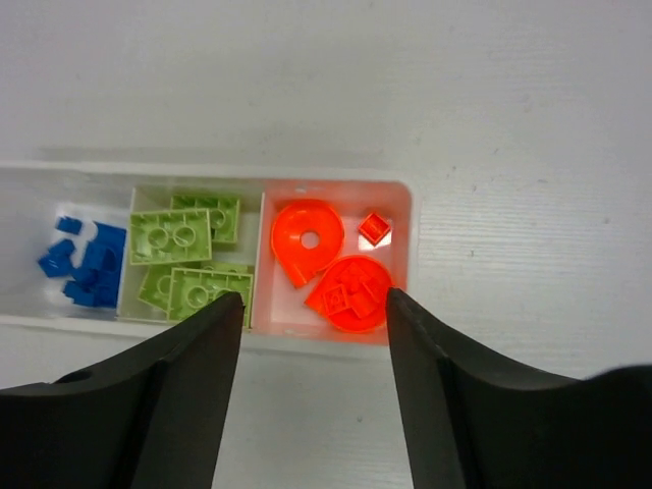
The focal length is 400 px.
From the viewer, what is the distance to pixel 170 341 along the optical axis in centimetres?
9.5

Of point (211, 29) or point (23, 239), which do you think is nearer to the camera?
point (23, 239)

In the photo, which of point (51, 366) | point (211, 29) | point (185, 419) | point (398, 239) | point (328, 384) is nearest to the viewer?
point (185, 419)

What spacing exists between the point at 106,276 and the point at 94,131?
0.390 feet

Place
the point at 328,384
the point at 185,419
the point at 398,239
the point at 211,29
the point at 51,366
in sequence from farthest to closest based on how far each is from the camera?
the point at 211,29 → the point at 51,366 → the point at 328,384 → the point at 398,239 → the point at 185,419

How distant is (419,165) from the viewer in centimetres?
27.6

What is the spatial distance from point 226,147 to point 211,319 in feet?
0.690

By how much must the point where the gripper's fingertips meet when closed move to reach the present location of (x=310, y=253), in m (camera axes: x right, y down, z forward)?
(-0.006, -0.016, 0.107)

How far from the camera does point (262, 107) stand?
0.974 feet

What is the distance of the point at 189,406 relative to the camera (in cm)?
9.2

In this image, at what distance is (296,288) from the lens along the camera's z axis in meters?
0.269

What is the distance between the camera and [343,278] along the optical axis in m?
0.250

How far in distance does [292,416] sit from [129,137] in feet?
0.783

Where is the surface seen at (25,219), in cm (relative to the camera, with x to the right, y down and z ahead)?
(-21.2, -2.0, 28.0)

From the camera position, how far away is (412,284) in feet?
0.674

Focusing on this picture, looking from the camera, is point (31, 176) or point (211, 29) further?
point (211, 29)

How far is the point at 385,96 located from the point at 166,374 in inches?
10.09

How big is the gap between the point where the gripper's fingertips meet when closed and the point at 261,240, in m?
0.099

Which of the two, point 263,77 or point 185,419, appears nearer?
point 185,419

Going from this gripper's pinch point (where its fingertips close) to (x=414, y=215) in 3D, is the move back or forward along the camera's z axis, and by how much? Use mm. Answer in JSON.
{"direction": "forward", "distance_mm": 60}

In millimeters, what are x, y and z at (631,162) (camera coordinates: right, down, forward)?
(198, -55, 259)

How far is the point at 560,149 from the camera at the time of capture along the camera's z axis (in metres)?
0.266

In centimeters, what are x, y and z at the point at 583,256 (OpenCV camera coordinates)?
(16.3, 0.6, 25.5)

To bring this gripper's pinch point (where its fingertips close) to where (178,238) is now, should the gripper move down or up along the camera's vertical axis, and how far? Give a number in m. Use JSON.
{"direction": "up", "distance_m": 0.024}

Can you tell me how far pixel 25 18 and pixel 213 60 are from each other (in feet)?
0.570

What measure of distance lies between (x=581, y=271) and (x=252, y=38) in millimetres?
285

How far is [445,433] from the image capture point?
7.4 cm
